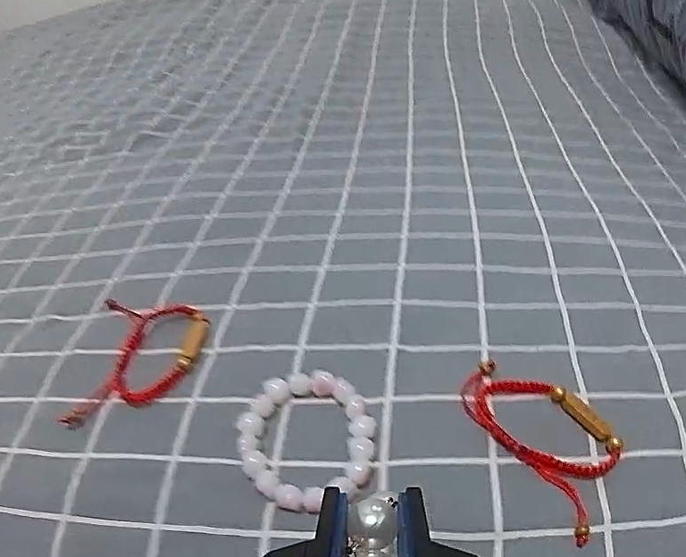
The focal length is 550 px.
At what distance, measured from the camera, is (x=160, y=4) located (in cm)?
94.9

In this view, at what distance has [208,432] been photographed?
254mm

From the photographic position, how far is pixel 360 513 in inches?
4.47

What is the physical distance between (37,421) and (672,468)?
33.1cm

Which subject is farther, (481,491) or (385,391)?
(385,391)

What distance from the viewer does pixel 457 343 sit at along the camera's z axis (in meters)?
0.29

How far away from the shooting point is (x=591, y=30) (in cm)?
76.2

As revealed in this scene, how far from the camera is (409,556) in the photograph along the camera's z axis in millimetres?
87

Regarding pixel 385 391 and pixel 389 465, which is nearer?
pixel 389 465

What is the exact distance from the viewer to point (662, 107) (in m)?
0.60

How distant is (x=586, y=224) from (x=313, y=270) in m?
0.21

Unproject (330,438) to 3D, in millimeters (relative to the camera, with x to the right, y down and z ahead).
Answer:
(-6, 74, 248)

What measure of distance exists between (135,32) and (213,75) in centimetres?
30.9

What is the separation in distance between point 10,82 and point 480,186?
0.86m

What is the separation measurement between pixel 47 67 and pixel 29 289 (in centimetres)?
67.9

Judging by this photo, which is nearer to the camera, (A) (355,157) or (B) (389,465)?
(B) (389,465)

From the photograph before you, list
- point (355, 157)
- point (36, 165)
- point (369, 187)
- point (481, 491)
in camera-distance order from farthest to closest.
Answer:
point (36, 165) → point (355, 157) → point (369, 187) → point (481, 491)

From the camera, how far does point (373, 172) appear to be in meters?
0.47

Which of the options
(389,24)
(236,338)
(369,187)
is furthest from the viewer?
(389,24)

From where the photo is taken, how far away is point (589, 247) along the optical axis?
359mm

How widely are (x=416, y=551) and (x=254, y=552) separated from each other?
0.14m

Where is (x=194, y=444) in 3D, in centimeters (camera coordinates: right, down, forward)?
(-7.2, 7.7, 24.8)

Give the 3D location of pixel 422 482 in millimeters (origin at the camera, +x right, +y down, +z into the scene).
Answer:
(34, 88, 226)
